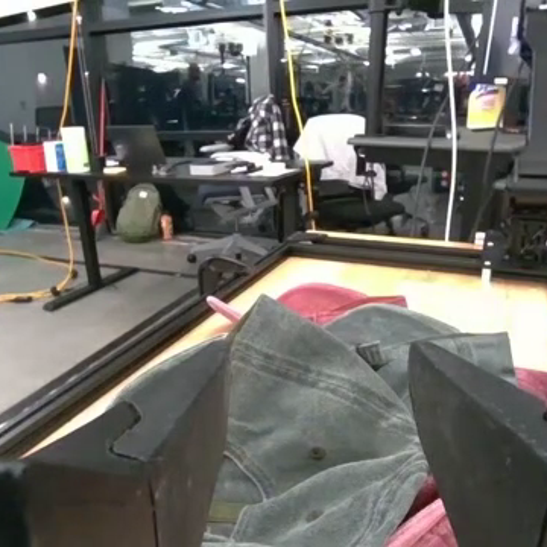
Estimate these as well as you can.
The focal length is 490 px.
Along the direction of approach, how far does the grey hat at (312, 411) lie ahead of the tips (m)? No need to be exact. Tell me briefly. Estimated 0.16 m.
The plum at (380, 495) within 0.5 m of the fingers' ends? There isn't a plum in this view.
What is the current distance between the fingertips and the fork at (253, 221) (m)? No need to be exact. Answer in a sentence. I can't spot any fork.
